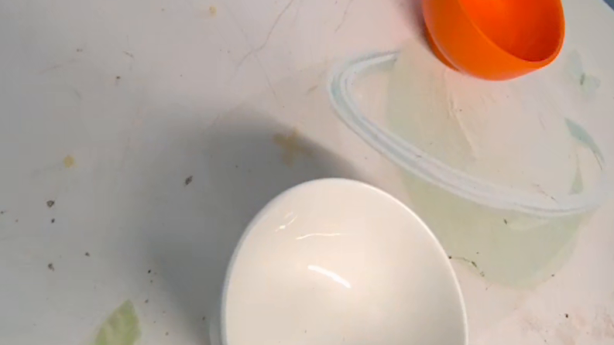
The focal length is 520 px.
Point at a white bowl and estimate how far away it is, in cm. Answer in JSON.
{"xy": [341, 299], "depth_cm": 27.5}
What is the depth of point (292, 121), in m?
0.299
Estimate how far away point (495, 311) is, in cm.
35.1
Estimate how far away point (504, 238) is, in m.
0.372
